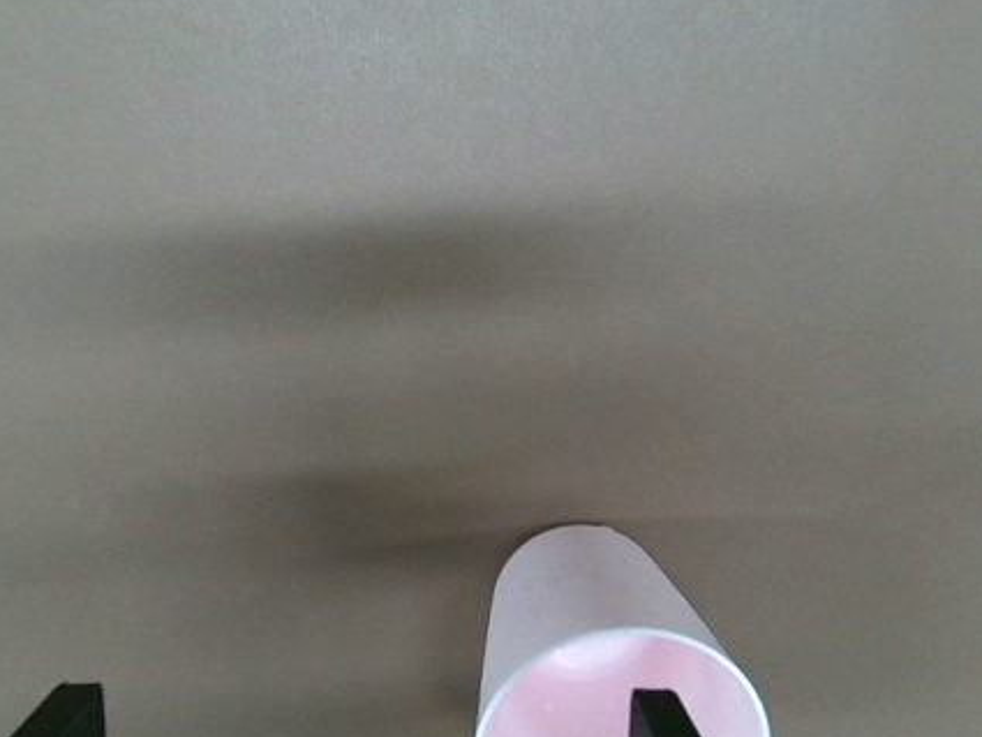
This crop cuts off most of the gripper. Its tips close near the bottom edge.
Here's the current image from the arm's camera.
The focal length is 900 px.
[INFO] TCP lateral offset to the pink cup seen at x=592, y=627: 5.2 centimetres right
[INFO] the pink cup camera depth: 22.4 centimetres
